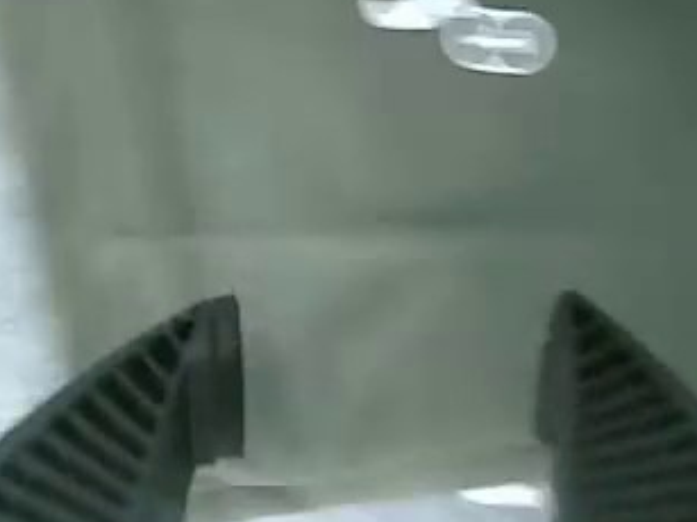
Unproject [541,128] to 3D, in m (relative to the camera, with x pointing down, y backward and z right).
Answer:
(-0.026, -0.198, 0.037)

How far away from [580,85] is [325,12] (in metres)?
0.05

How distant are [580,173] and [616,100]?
1.6cm

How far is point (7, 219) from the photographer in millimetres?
201

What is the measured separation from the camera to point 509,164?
20.1cm

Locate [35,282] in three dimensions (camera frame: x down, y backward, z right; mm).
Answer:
(4, -206, -63)

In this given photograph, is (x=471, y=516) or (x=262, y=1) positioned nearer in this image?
(x=262, y=1)

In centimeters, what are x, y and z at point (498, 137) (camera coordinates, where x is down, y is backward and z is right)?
(-2.4, -19.9, 2.9)

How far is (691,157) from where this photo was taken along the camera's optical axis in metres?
0.20

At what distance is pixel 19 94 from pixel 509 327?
108mm

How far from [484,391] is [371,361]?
0.02 metres

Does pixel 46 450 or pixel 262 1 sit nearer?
pixel 46 450

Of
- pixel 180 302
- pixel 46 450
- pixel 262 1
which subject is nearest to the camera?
pixel 46 450

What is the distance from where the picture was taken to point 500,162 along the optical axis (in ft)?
0.66

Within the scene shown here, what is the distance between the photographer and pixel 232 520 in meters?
0.23

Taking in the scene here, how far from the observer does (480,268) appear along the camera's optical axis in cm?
20.8

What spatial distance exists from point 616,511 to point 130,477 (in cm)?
4.5

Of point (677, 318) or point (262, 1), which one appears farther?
point (677, 318)

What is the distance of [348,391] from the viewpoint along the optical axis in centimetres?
21.7

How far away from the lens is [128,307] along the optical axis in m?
0.21

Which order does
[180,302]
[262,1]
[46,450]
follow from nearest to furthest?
[46,450] < [262,1] < [180,302]

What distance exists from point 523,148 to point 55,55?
0.301 ft

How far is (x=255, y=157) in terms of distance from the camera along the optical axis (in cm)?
19.8
